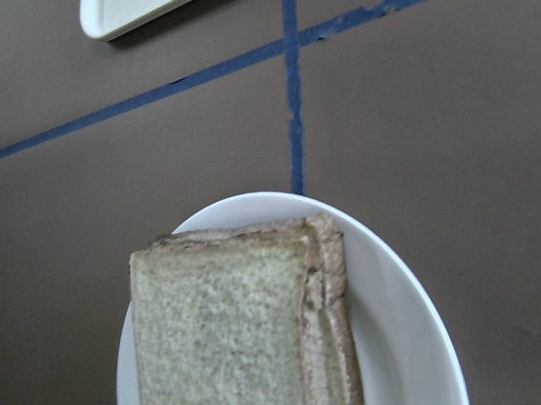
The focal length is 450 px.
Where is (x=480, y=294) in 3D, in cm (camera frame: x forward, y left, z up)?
(20.2, -9.4, -4.1)

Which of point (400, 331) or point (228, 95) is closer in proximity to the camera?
point (400, 331)

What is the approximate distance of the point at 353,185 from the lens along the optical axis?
0.24 meters

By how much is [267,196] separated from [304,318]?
67 millimetres

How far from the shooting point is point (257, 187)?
0.911 feet

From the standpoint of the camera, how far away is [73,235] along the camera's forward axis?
38.1 centimetres

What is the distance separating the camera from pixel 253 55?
0.29m

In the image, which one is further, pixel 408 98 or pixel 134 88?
pixel 134 88

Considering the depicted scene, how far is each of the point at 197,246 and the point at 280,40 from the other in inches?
5.59

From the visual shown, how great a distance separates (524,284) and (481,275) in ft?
0.06

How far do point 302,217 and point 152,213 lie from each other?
0.15m

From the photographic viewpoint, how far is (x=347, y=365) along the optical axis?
0.20 meters

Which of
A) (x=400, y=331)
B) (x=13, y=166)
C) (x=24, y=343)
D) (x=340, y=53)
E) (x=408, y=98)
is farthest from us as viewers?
(x=13, y=166)

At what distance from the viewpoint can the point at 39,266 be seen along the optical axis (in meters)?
0.41

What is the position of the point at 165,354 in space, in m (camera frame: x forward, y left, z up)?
(0.222, 0.051, -0.075)

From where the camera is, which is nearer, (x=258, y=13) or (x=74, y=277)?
(x=258, y=13)

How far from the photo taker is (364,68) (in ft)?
0.80

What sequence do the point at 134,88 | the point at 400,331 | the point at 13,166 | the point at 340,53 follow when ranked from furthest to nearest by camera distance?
1. the point at 13,166
2. the point at 134,88
3. the point at 340,53
4. the point at 400,331

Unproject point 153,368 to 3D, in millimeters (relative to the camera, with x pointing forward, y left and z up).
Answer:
(225, 58, -82)

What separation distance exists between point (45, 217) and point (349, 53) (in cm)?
30.8

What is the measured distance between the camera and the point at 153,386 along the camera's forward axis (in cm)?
22.5

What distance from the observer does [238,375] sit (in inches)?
8.07

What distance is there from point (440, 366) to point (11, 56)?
1.664 ft
